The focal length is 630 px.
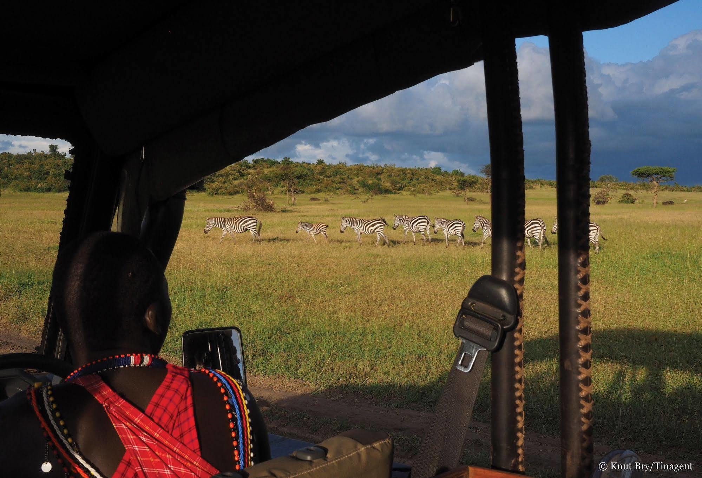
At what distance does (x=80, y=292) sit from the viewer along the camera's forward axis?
1.20 metres

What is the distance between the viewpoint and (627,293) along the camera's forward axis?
10211 mm

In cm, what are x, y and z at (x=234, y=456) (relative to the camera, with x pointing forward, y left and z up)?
(116, 21, -40)

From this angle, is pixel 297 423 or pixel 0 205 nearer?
pixel 297 423

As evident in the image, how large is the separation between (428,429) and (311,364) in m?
5.13

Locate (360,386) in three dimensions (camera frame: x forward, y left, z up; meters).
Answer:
(5.89, -0.08, -1.38)

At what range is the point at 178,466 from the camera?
108 centimetres

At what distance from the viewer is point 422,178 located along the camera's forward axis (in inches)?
2170

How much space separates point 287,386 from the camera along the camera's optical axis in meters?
5.97

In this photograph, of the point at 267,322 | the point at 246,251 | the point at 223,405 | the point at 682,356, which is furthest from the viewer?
the point at 246,251

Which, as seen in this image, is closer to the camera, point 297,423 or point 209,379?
point 209,379

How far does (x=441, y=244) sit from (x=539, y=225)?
310 cm

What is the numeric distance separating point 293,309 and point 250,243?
10096 mm

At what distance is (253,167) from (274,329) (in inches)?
1540

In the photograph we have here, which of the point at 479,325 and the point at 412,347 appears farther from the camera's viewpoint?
the point at 412,347

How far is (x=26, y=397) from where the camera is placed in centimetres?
106

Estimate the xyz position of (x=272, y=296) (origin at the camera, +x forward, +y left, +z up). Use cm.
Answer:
(1027, 127, -93)

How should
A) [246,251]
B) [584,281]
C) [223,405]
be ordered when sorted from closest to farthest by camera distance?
[223,405]
[584,281]
[246,251]

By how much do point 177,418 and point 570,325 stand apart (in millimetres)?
842

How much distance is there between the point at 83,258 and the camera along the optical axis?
122 centimetres

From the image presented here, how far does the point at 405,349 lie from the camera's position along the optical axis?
7.00m

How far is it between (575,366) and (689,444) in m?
3.81

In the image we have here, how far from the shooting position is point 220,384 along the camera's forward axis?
119 cm
